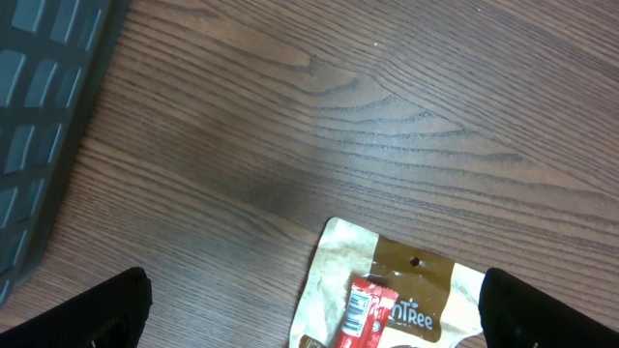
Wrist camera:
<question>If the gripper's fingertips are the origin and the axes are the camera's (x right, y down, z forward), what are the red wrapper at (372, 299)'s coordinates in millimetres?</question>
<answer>(47, 57, 135)</answer>
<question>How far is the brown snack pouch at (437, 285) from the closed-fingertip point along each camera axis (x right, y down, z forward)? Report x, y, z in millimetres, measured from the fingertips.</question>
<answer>(105, 57, 161)</answer>
